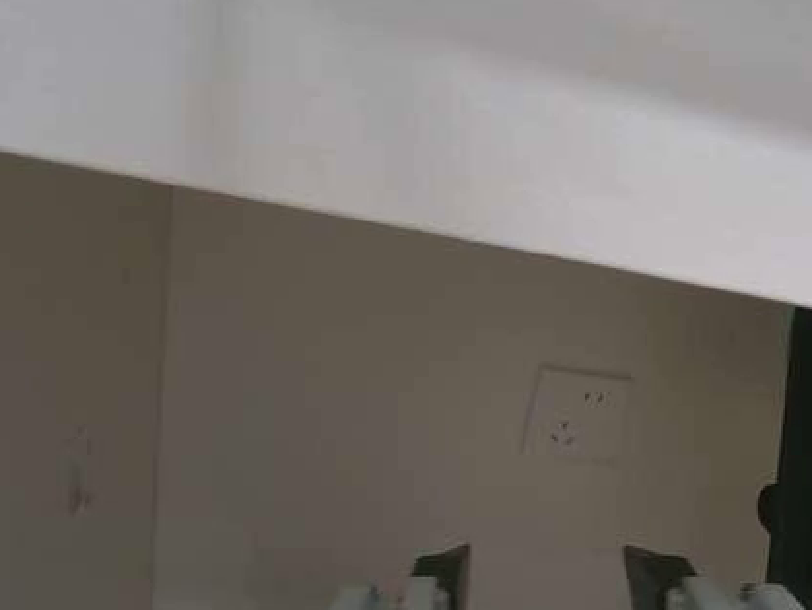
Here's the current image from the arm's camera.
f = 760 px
What's the depth of the wall socket in this frame? Use mm. No need to be exact.
656 mm
Could a parallel gripper set to 190 mm close around the wall socket?
yes
